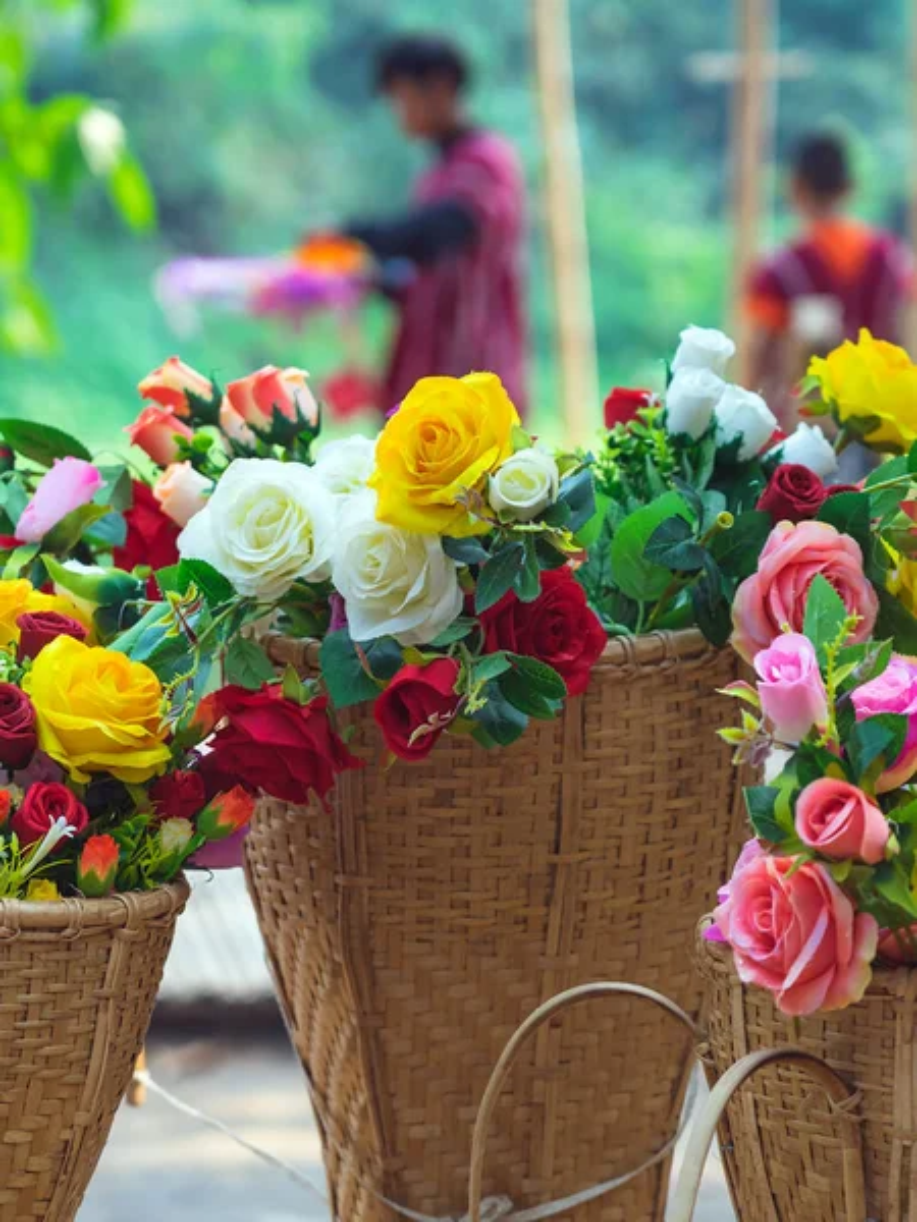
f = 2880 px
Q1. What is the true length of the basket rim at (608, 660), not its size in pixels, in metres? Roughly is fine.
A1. 0.3 m

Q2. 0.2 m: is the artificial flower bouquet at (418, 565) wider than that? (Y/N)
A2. Y

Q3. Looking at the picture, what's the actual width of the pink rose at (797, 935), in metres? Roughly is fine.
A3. 0.1 m

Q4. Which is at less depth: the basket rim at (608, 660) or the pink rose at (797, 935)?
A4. the pink rose

